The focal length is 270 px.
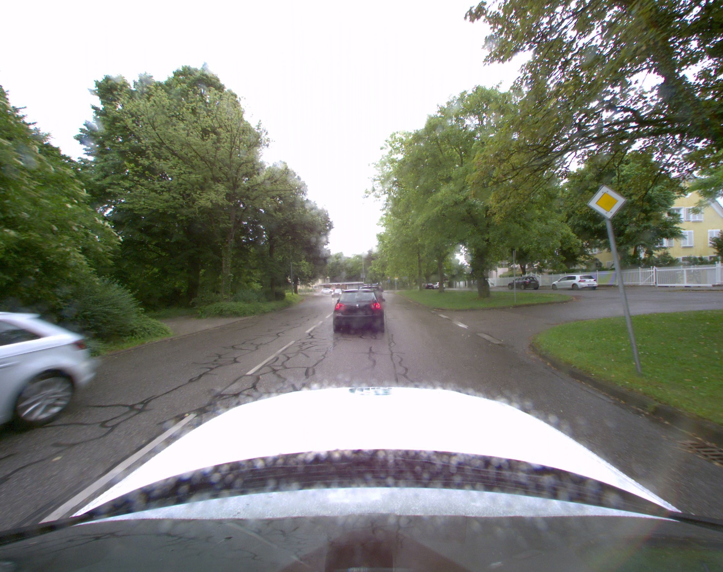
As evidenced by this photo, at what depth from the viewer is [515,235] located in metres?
15.0

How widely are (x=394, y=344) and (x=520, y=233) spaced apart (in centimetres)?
1180

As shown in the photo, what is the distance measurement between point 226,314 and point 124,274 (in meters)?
7.45

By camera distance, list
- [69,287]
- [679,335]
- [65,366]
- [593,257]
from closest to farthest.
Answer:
[65,366]
[679,335]
[69,287]
[593,257]

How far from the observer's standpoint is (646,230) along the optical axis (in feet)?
83.0

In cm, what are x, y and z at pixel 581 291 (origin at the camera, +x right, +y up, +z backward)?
(1698, -53, -2133)

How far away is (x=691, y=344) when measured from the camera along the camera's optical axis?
5334 mm

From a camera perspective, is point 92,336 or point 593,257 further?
point 593,257

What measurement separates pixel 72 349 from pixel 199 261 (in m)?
17.1

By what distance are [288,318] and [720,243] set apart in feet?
136

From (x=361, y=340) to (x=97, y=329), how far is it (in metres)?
5.87

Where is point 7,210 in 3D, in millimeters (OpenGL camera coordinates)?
(-7144, 1454, -5382)

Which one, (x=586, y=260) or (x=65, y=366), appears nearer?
(x=65, y=366)

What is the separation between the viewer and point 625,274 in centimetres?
2546

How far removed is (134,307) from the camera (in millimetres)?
8566

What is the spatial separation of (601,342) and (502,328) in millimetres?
3218

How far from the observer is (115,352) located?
429cm

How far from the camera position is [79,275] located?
6.17 metres

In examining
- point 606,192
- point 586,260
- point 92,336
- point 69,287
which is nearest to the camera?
point 92,336

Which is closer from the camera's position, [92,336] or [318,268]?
[92,336]

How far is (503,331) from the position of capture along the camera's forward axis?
27.9 ft

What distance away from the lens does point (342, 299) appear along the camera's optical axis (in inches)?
395

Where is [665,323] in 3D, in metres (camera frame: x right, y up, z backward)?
(7.98, -1.01, -7.21)
